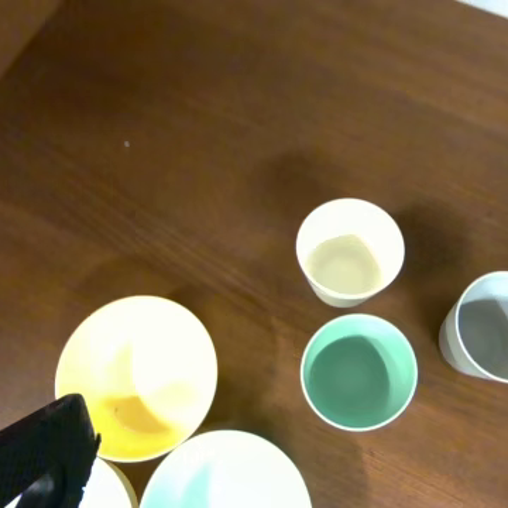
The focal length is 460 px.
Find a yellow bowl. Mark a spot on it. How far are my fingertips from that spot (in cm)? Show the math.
Where the fingertips would meet: pixel (312, 417), depth ≈ 9.5 cm
Yellow bowl: pixel (138, 353), depth ≈ 38.8 cm
Forward = object depth − fingertip depth = 38.8 − 9.5 = 29.3 cm
Right of the fingertips ≈ -15.0 cm
Down from the fingertips ≈ 5.0 cm
Distance = √(forward² + right² + down²) = √(29.3² + (-15.0)² + 5.0²) = 33.3 cm
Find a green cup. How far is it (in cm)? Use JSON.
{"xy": [359, 364], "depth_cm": 38.7}
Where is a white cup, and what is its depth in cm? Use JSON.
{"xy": [503, 337], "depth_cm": 38.9}
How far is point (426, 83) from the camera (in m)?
0.48
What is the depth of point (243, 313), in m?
0.40
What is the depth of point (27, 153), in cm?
45.3
